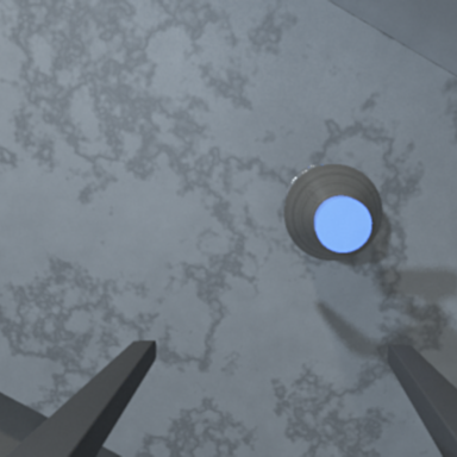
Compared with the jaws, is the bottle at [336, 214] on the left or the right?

right

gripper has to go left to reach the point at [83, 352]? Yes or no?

yes

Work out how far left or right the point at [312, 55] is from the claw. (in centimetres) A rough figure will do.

right by 4 centimetres

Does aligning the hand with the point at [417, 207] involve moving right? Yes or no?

yes

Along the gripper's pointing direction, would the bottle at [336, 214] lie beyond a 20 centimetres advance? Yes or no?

no

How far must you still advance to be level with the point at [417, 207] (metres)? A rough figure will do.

0.24 metres

